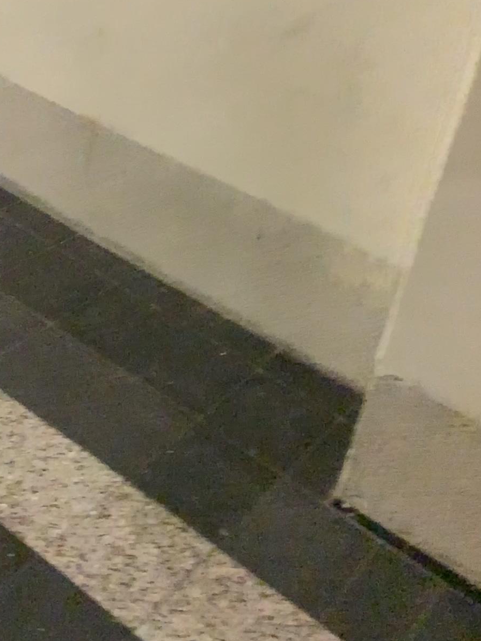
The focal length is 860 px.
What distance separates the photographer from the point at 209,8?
1551mm

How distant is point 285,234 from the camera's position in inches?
66.1

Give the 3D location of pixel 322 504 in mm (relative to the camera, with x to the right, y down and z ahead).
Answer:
(144, 324, 1525)

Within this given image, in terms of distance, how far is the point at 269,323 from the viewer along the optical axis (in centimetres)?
182

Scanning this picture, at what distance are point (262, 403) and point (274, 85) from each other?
612 mm

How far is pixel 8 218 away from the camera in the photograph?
208 centimetres

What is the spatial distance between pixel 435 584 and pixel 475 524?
13cm

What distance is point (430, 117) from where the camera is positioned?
1384 mm

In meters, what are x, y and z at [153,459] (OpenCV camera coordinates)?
(-0.16, 0.25, 1.55)

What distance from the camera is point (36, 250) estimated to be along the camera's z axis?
199cm

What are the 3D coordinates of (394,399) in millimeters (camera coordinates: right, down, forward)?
(244, 125, 1363)

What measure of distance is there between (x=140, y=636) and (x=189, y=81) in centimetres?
101

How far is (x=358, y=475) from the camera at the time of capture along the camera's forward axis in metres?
1.49

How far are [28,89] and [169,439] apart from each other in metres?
0.91

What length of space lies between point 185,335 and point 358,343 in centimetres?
37

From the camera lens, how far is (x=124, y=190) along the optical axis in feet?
6.24

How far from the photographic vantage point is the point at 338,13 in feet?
4.59

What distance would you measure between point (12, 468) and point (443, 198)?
2.82ft
